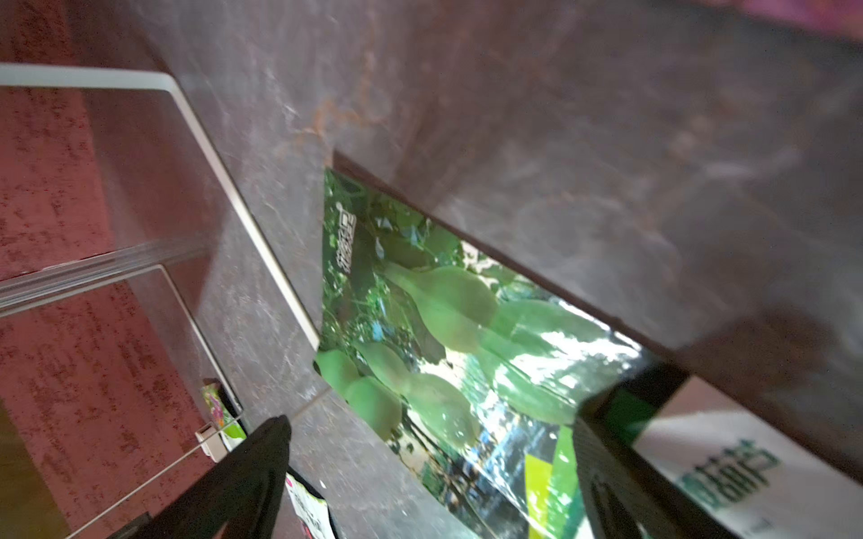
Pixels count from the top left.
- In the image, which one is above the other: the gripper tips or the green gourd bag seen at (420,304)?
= The green gourd bag seen at (420,304).
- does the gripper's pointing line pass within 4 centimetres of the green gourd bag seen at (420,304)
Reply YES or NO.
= YES.
